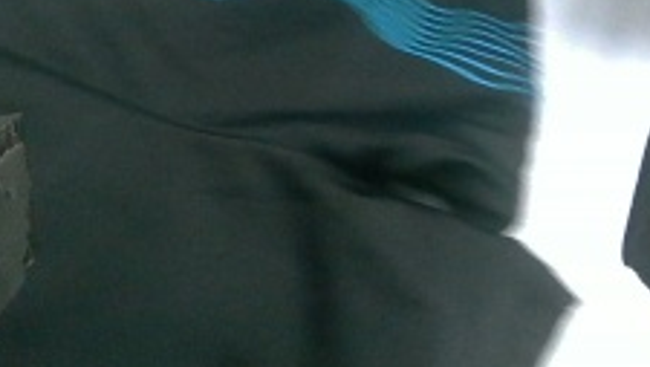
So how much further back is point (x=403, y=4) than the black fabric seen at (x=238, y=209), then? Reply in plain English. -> Along the optical axis, point (x=403, y=4) lies beyond the black fabric seen at (x=238, y=209) by 8.3 cm.
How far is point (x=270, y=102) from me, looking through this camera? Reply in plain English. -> From the look of it, point (x=270, y=102) is 25.7 cm from the camera.
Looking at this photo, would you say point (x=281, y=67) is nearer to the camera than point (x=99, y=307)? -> no
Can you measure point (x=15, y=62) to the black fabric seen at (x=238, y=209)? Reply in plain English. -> Going straight from point (x=15, y=62) to the black fabric seen at (x=238, y=209) covers 11.0 cm.
